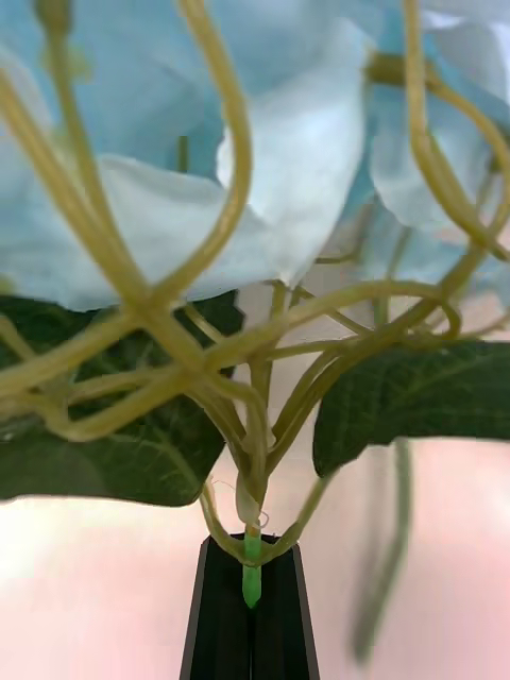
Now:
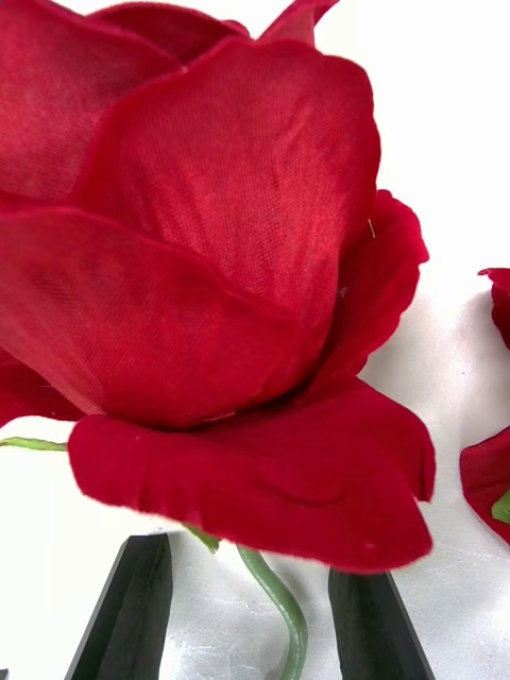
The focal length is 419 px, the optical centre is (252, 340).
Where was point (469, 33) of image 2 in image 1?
out of view
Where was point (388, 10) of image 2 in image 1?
out of view
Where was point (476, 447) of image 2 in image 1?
out of view
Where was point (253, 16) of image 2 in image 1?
out of view
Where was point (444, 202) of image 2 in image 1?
out of view
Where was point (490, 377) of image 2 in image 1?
out of view
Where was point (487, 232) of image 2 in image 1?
out of view
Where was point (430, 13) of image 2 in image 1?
out of view
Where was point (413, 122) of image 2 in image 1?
out of view
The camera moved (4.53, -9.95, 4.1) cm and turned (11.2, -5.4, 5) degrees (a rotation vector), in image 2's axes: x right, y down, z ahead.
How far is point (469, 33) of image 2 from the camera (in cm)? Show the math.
Same point in image 1: out of view, so can't triangulate
Depth ≈ 11.2 cm
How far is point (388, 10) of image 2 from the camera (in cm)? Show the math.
Same point in image 1: out of view, so can't triangulate
Depth ≈ 11.3 cm
